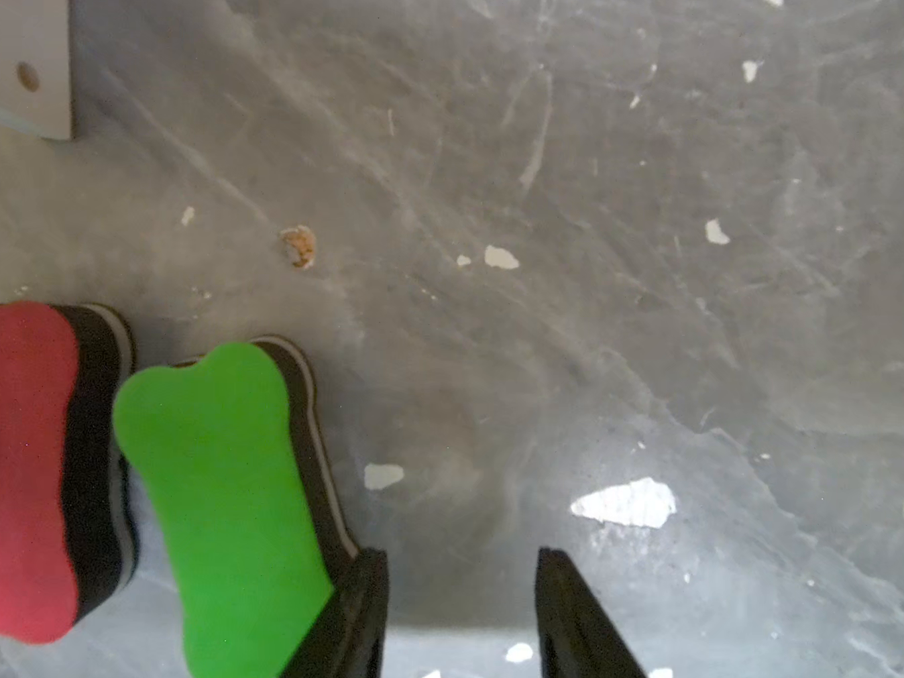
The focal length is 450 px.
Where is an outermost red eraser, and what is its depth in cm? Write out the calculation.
Position in the image: (15, 373)
Endpoints: (14, 303), (17, 639)
Size in the image = √((17 − 14)² + (639 − 303)²) = 336 px
Actual size ≈ 7.1 cm
Distance = focal length × actual size ÷ size in the image = 450 × 7.1 ÷ 336 = 9.5 cm
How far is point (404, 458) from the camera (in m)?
0.117
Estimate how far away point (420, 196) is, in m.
0.115
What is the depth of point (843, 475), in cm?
11.7
